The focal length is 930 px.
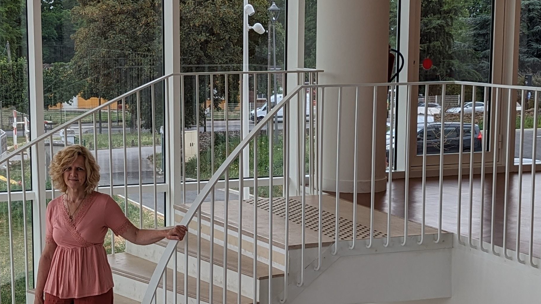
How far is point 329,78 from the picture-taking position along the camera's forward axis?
22.8 feet

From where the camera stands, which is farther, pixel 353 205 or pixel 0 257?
pixel 0 257

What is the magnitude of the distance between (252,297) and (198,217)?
0.57 metres

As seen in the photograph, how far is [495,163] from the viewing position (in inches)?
199

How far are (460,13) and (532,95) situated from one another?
107cm

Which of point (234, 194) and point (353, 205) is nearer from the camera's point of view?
point (353, 205)

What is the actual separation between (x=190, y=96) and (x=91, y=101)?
31.7 inches

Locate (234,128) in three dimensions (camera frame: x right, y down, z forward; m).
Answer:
(-0.29, -0.19, 7.52)

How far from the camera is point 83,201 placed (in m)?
4.45

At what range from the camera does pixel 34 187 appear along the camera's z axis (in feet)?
22.7

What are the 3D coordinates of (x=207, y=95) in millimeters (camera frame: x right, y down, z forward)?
(-502, -451, 7440)

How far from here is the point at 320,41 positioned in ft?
23.0

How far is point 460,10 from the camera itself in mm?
8076

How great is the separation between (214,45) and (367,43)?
125 cm

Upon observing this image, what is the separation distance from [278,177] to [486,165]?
2.08 meters

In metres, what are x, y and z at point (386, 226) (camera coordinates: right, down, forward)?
(0.73, 0.47, 5.87)

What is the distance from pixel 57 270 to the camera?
443 centimetres

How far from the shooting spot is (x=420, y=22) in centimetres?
796

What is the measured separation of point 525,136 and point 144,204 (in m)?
3.83

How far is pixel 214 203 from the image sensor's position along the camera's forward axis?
640 centimetres

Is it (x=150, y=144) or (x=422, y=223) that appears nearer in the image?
(x=422, y=223)
